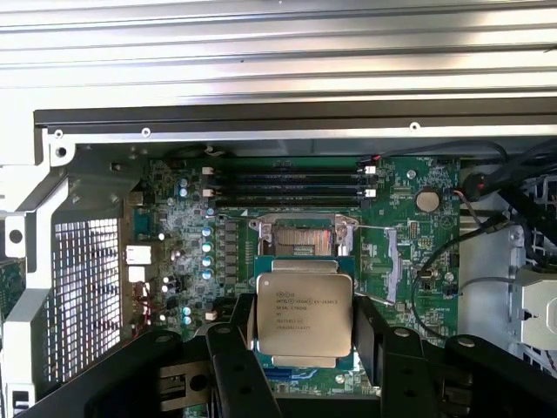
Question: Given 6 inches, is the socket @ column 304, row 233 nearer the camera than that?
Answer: no

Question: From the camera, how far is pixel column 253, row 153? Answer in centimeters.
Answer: about 33.2 centimeters

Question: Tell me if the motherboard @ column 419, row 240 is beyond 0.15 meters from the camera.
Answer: yes

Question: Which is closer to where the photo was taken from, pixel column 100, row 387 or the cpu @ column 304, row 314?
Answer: pixel column 100, row 387

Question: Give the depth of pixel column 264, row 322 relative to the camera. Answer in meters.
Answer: about 0.140 meters

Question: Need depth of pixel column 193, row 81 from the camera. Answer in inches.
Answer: about 14.0 inches

